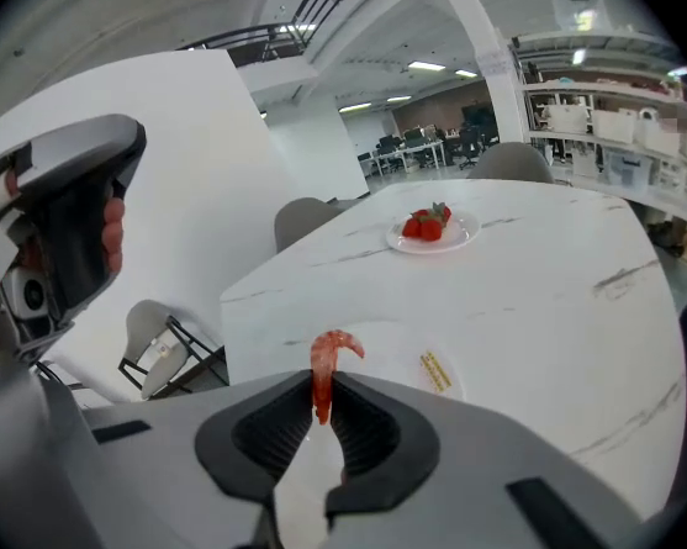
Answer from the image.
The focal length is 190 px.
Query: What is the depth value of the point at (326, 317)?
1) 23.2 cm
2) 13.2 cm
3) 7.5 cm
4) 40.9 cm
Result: 1) 23.2 cm
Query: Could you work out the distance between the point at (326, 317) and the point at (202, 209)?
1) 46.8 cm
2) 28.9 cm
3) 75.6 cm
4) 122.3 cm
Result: 4) 122.3 cm
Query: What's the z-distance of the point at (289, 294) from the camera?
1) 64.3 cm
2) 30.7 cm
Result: 2) 30.7 cm
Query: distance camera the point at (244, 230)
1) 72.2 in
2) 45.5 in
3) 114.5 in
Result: 2) 45.5 in
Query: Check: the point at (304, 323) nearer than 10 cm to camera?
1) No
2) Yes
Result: 1) No
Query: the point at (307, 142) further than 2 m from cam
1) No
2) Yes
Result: 2) Yes
